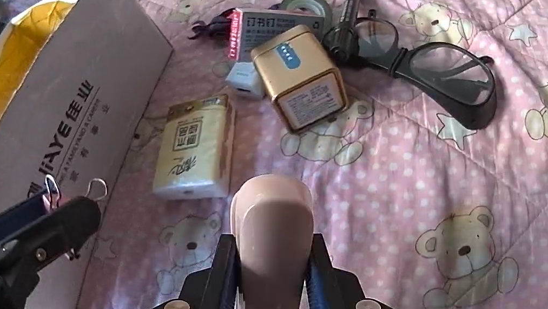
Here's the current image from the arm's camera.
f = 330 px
The width across the box at (303, 81) works out to four centimetres.
